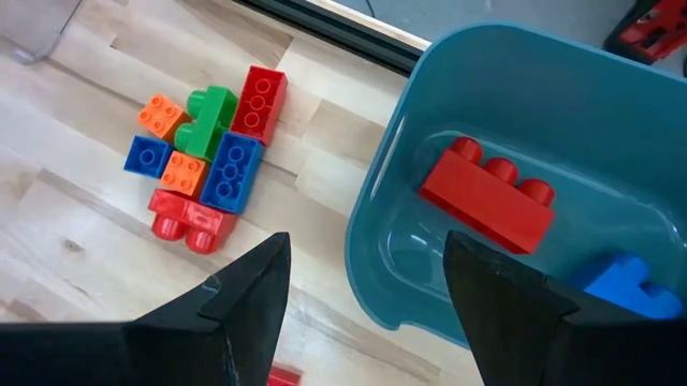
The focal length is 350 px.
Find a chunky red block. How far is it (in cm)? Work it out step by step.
Pixel: (263, 94)
Edges: (250, 135), (271, 70)
Apparent size = √((271 - 250)² + (135 - 70)²) = 68 px
Actual size ≈ 6.1 cm
Distance from the camera = focal length · actual size / apparent size = 350 · 6.1 / 68 = 31.4 cm
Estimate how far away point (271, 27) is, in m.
0.34
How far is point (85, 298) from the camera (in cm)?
30.2
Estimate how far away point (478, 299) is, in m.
0.09
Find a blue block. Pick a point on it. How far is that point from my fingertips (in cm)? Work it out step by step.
Where the fingertips would meet: pixel (376, 249), depth ≈ 10.9 cm
Blue block: pixel (225, 193), depth ≈ 29.9 cm
Forward = object depth - fingertip depth = 29.9 - 10.9 = 19.0 cm
Right of the fingertips ≈ -11.0 cm
Down from the fingertips ≈ -1.6 cm
Total distance = √(forward² + right² + down²) = √(19.0² + (-11.0)² + (-1.6)²) = 22.0 cm
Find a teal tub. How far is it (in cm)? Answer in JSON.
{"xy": [566, 108], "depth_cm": 23.7}
